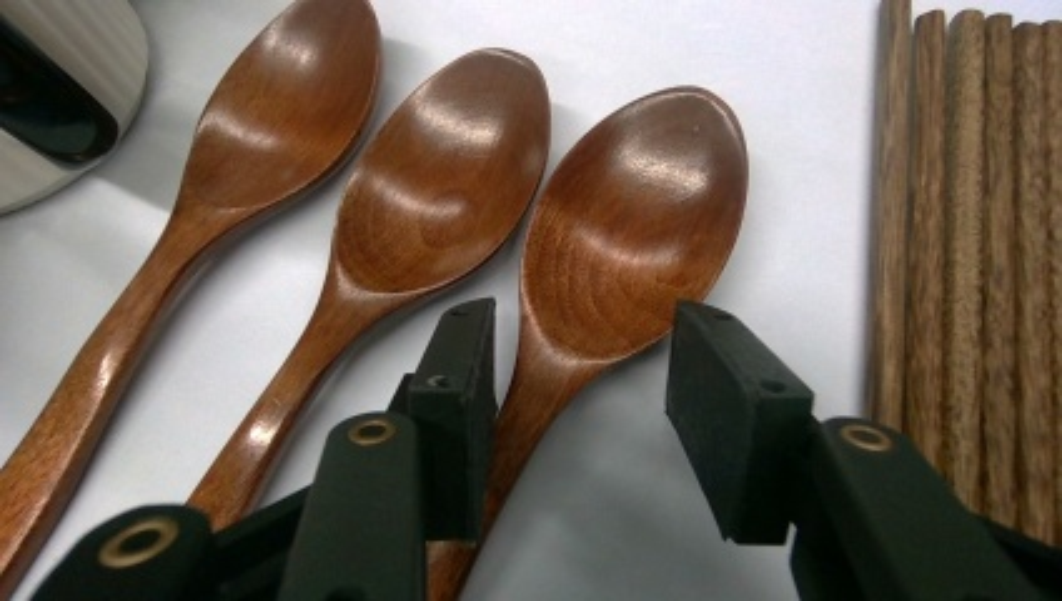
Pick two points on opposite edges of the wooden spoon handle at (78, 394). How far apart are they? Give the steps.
Actual span ≈ 1.2 cm
Endpoints: (58, 383), (108, 412)
Apparent span = √((108 - 58)² + (412 - 383)²) = 58 px
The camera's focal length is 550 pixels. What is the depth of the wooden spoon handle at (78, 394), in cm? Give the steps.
Distance = focal length × actual span / apparent span = 550 × 1.2 / 58 = 11.4 cm
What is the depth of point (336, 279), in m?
0.113
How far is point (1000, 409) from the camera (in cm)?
10.8
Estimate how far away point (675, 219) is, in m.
0.119
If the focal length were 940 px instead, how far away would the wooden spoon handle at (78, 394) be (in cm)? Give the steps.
Distance = focal length × actual span / apparent span = 940 × 1.2 / 58 = 19.4 cm
